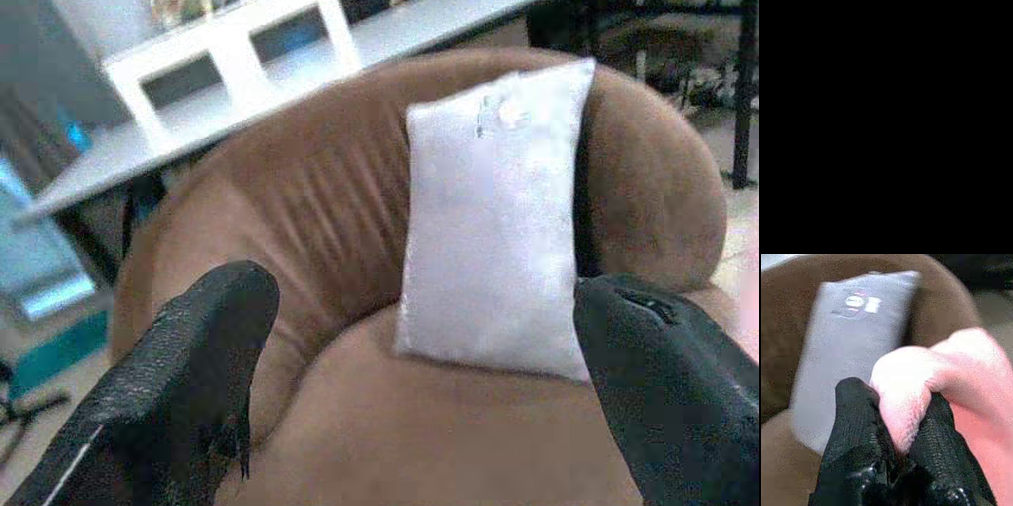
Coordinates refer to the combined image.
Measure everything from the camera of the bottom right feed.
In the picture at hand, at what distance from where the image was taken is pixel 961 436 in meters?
0.07

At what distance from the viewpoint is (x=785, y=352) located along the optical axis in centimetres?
78.2

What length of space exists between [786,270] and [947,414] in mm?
820

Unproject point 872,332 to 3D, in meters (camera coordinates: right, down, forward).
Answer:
(-0.027, -0.088, 0.534)

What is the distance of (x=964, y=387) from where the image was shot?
96mm

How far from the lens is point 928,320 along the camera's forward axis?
55.8cm

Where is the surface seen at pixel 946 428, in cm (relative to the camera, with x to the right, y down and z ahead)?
(1.3, 1.1, 6.6)

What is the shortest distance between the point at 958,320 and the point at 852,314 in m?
0.20

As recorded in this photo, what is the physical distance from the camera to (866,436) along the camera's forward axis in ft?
0.20

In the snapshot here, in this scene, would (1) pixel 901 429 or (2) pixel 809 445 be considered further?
(2) pixel 809 445

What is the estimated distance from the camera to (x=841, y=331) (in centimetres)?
55.3

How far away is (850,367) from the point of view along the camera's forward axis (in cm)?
53.9

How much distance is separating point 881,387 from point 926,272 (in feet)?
1.91

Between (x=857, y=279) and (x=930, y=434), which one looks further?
(x=857, y=279)

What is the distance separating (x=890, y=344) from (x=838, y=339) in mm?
100

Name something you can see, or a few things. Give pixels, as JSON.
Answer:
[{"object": "pink fabric", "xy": [974, 383]}]

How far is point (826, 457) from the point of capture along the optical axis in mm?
63

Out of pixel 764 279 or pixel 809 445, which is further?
pixel 764 279
